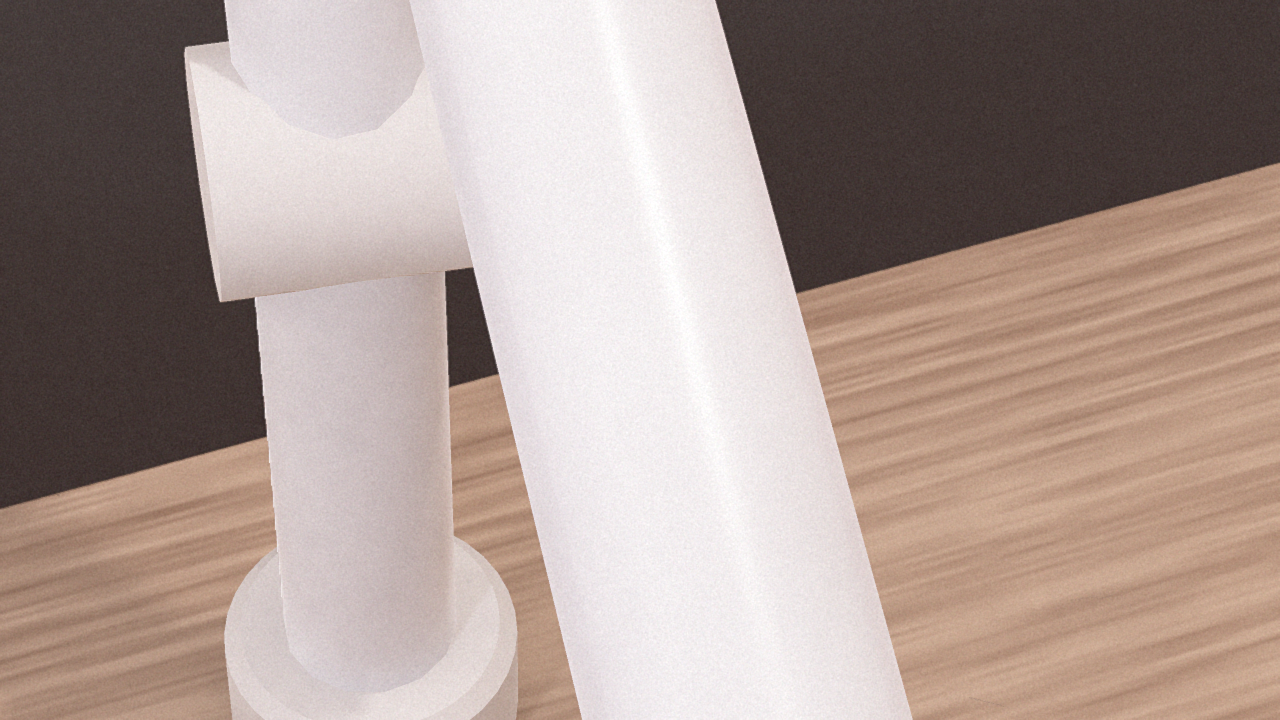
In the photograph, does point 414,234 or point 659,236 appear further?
point 414,234

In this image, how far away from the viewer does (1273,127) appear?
1.647m

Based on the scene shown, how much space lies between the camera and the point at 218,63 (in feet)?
2.599

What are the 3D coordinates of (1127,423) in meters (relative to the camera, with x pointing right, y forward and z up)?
(0.124, 1.020, -0.016)

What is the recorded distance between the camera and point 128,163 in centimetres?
142.4

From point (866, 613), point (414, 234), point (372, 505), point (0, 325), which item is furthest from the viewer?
point (0, 325)

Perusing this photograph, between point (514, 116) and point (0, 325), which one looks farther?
point (0, 325)

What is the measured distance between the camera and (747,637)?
0.480 metres

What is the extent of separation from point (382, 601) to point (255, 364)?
644 millimetres

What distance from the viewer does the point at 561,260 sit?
502 mm

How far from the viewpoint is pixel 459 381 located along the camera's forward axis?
158.3 centimetres

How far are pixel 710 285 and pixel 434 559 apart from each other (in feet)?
1.328

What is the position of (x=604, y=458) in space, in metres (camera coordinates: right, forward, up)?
(-0.004, 0.492, -0.012)

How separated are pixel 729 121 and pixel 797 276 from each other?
1.094 metres

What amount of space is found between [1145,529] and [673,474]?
1.725 ft

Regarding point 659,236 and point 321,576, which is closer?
point 659,236

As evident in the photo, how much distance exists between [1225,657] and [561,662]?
0.527 ft

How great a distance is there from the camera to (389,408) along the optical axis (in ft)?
2.773

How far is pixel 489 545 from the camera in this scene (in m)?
0.992

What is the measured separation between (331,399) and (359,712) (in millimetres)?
106

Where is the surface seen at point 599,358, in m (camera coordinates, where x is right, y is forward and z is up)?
(-0.005, 0.496, 0.000)

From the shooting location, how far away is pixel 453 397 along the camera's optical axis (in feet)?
3.354

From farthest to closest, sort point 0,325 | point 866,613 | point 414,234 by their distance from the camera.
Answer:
point 0,325, point 414,234, point 866,613
